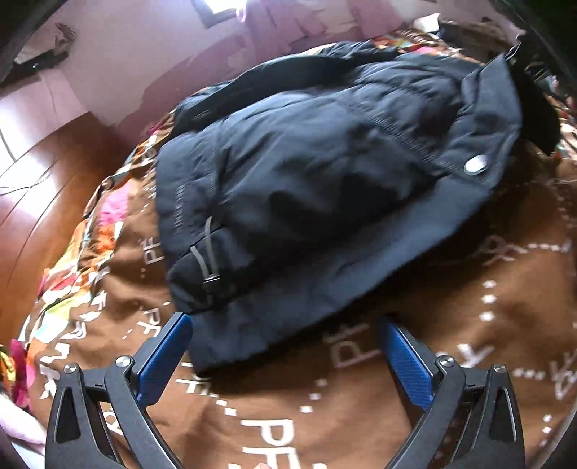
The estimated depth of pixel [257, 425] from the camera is 8.9 cm.
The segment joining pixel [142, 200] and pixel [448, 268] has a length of 35.7 cm.
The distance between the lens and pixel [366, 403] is 8.5 cm.
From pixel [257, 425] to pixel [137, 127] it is 163.6 cm.
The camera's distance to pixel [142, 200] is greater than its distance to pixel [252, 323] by 14.9 cm.
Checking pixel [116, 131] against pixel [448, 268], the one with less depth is pixel [448, 268].
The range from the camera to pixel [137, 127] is 106.1 cm.
